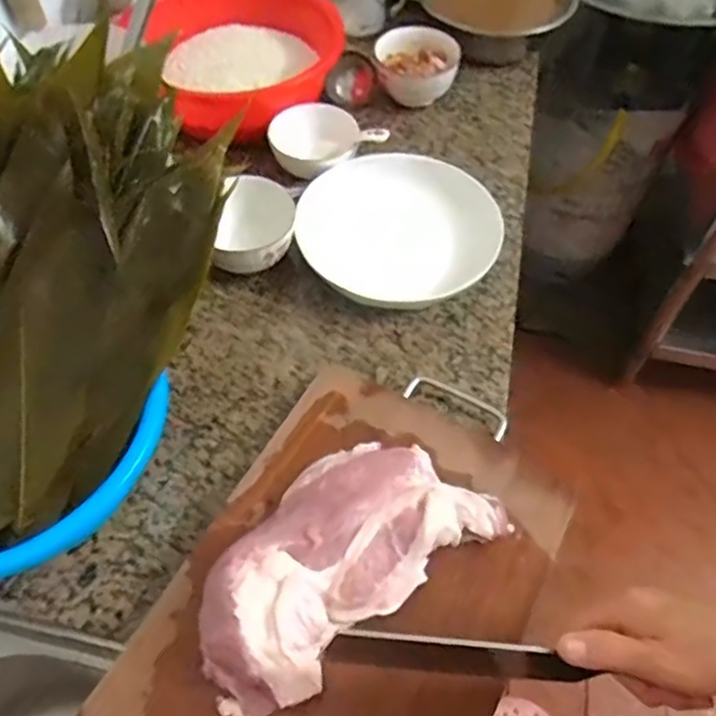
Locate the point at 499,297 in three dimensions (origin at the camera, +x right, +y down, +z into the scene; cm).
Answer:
(15.6, -6.7, 71.2)

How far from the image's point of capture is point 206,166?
0.570 m

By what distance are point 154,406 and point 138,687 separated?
0.207 m

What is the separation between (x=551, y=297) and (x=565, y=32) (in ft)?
2.096

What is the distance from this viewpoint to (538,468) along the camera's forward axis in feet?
4.750

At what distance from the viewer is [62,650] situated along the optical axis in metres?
0.520

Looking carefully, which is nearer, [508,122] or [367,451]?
[367,451]

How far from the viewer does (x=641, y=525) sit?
1411mm

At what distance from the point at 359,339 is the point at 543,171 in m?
0.982

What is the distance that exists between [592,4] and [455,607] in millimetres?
1119

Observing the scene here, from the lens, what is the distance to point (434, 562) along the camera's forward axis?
0.522 metres

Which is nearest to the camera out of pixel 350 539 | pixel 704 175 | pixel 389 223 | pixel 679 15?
pixel 350 539

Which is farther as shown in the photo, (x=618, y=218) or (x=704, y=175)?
(x=618, y=218)

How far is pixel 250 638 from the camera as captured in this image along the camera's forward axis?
433 millimetres

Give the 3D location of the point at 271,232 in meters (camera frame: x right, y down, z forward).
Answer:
(-0.095, -0.138, 0.712)

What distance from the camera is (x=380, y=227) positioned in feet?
2.619

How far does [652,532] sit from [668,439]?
0.295 m

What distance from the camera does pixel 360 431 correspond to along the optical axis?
587mm

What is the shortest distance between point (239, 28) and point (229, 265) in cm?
43.1

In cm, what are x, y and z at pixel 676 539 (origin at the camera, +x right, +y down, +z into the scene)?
(69.4, 39.7, 140.4)

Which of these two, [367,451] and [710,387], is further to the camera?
[710,387]

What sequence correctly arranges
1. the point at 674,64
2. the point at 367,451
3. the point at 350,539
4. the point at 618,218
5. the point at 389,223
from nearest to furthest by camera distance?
the point at 350,539 → the point at 367,451 → the point at 389,223 → the point at 674,64 → the point at 618,218

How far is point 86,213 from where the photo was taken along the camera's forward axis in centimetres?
52.3
